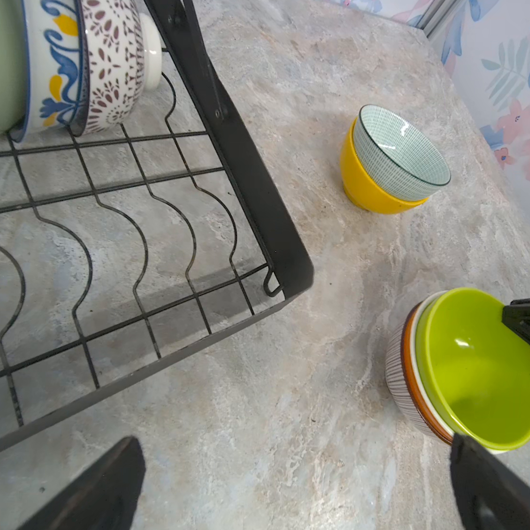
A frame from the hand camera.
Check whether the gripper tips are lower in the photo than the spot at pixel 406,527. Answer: No
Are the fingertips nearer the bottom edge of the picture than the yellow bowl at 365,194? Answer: Yes
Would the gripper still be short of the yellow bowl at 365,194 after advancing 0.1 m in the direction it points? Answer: Yes
